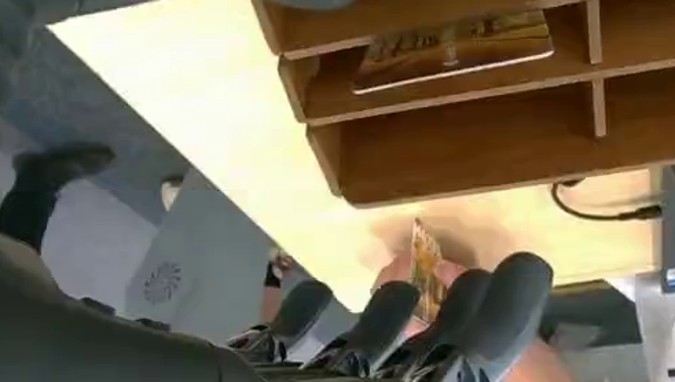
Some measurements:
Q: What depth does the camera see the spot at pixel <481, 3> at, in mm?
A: 185 millimetres.
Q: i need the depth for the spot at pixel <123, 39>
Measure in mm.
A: 351 millimetres.
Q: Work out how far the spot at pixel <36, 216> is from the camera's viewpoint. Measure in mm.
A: 1715 millimetres.
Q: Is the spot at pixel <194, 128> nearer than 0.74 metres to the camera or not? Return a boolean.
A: True
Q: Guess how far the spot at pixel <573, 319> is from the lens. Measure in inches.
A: 105.2 inches.
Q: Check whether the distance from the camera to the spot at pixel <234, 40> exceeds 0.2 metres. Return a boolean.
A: True
